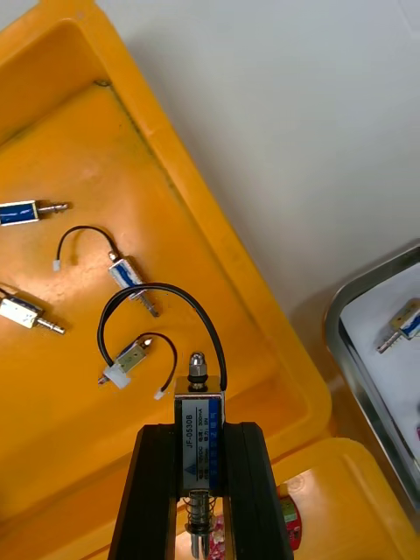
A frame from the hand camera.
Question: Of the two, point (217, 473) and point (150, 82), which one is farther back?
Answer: point (150, 82)

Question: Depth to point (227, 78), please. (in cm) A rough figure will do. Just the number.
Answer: 26

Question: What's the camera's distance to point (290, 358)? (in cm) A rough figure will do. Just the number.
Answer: 21

